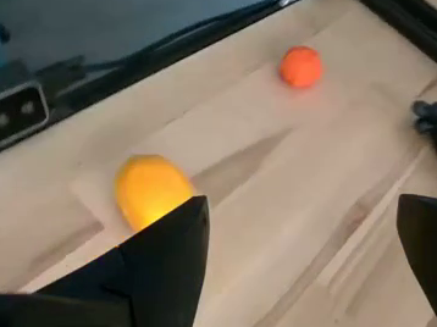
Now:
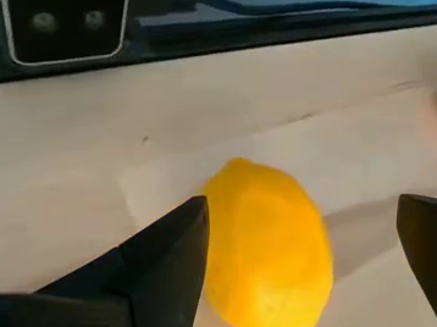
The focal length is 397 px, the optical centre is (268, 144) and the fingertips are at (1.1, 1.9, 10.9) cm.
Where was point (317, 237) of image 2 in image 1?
[183, 187]
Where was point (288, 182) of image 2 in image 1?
[160, 160]
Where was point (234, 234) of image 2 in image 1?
[132, 196]
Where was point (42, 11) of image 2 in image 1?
out of view
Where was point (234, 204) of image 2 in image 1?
[129, 181]
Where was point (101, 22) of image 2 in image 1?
[31, 108]
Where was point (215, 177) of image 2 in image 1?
[119, 171]
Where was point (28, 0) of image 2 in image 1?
out of view
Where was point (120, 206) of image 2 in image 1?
[75, 204]
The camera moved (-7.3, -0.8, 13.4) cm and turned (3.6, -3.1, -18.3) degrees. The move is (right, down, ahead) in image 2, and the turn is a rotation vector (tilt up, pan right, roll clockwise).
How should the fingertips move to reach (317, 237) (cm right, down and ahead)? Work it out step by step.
In image 1: (183, 187)
Lens distortion: small
Corrected for the turn = (183, 187) rotated by (-3.6, 3.1, 18.3) degrees = (191, 186)
Shift in x = 191 - 317 = -126 px
Pixels from centre = 191 - 268 = -77 px
Depth = (focal length × move right - pixels from centre × move ahead) / shift = (397 × (-7.3) - (-77) × 13.4) / (-126) = (-2898.1 - (-1031.8)) / (-126) = -1866.3 / (-126) = 14.8 cm
Right of the camera = (x - centre x) × depth / focal length = (317 - 268) × 14.8 / 397 = 1.8 cm
Down from the camera = (y - centre y) × depth / focal length = (237 - 144) × 14.8 / 397 = 3.5 cm
From the fingertips = (right, down, depth) - fingertips = (1.8, 3.5, 14.8) - (1.1, 1.9, 10.9) = (0.7, 1.6, 3.9) cm
Between the fingers? no
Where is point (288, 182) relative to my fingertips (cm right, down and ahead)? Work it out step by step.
In image 1: (160, 160)
Lens distortion: small
Corrected for the turn = (160, 160) rotated by (-3.6, 3.1, 18.3) degrees = (179, 153)
Shift in x = 179 - 288 = -109 px
Pixels from centre = 179 - 268 = -89 px
Depth = (focal length × move right - pixels from centre × move ahead) / shift = (397 × (-7.3) - (-89) × 13.4) / (-109) = (-2898.1 - (-1192.6)) / (-109) = -1705.5 / (-109) = 15.6 cm
Right of the camera = (x - centre x) × depth / focal length = (288 - 268) × 15.6 / 397 = 0.8 cm
Down from the camera = (y - centre y) × depth / focal length = (182 - 144) × 15.6 / 397 = 1.5 cm
From the fingertips = (right, down, depth) - fingertips = (0.8, 1.5, 15.6) - (1.1, 1.9, 10.9) = (-0.3, -0.4, 4.7) cm
Between the fingers? no
